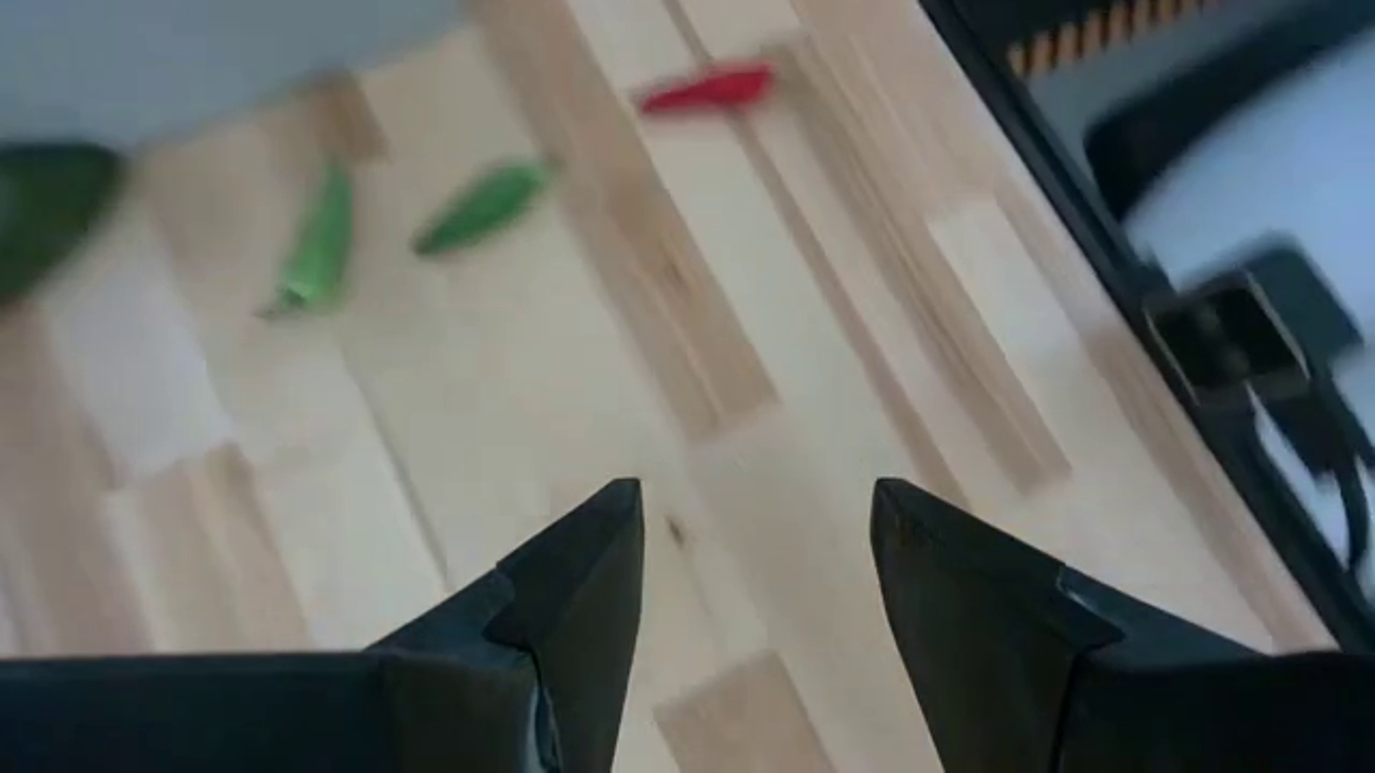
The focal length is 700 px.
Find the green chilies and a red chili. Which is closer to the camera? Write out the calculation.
Green chilies: pixel (319, 239), depth ≈ 24.3 cm
Red chili: pixel (707, 93), depth ≈ 27.3 cm
Comparison: 24.3 < 27.3
Closer: green chilies
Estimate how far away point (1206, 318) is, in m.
0.242
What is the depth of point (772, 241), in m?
0.269
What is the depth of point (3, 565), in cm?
22.1
